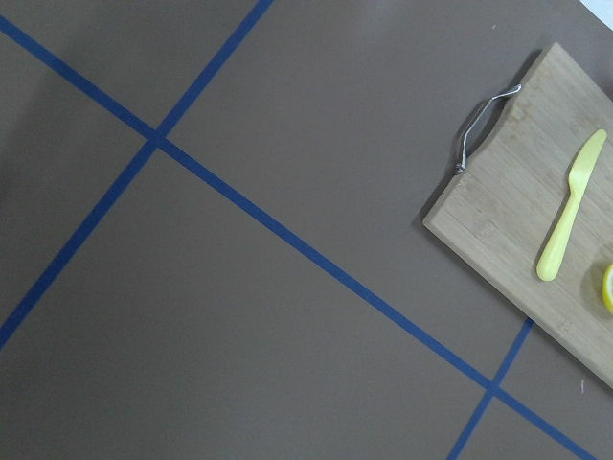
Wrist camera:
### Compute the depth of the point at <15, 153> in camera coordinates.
Maybe 35.0 centimetres.

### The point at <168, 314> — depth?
Somewhere near 37.7 centimetres.

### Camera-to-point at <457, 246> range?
Depth: 42.7 centimetres.

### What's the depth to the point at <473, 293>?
About 44.7 centimetres from the camera.

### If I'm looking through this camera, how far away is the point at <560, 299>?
Estimated at 45.4 centimetres.

